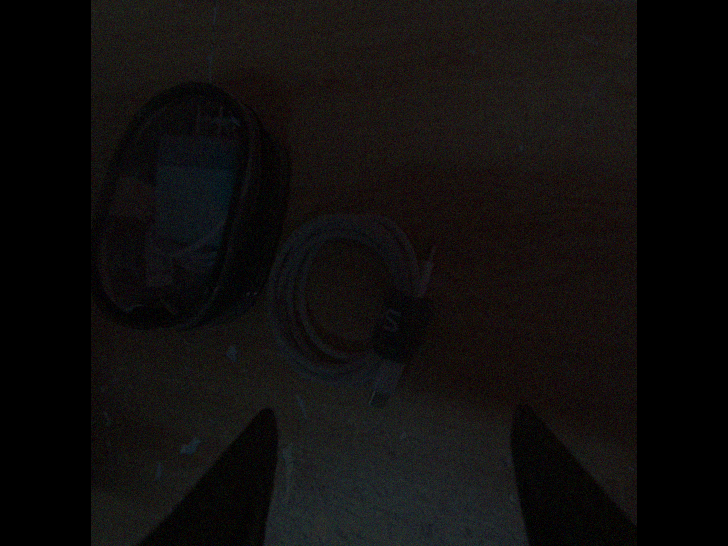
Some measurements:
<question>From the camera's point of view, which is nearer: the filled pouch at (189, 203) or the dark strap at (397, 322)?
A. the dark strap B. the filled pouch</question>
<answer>A. the dark strap</answer>
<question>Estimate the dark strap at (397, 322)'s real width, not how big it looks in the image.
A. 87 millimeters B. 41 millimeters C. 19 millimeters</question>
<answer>C. 19 millimeters</answer>
